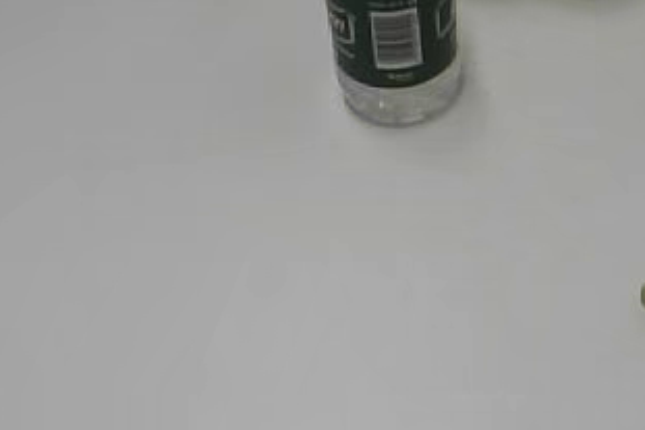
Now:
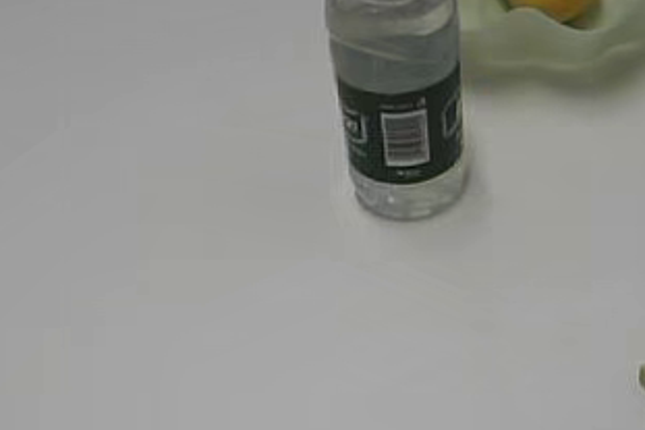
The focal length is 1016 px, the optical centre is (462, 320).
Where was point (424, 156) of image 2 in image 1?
[416, 59]
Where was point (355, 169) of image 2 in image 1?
[343, 71]
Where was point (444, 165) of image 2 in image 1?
[438, 67]
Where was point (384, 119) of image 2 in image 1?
[373, 18]
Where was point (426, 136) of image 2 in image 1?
[418, 36]
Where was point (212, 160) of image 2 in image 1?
[192, 59]
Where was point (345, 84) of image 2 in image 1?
out of view
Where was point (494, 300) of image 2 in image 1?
[490, 213]
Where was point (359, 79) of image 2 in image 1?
out of view
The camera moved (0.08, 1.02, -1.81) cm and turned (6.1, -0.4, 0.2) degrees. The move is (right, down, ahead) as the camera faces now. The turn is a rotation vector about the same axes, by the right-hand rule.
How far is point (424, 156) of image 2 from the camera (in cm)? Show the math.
Match in image 1: (416, 59)
Lens distortion: small
With the camera's turn undone = (416, 59) rotated by (-6.1, 0.4, -0.2) degrees = (423, 172)
Shift in y = 172 − 156 = 16 px
Pixels from centre = 172 − 320 = -148 px
Depth = (focal length × move down − pixels from centre × move ahead) / shift = (1016 × 1.02 − (-148) × (-1.81)) / 16 = (1036.32 − 267.88) / 16 = 768.44 / 16 = 48.0 cm
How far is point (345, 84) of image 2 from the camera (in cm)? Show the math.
Match in image 1: out of view, so can't triangulate
Depth ≈ 46.1 cm
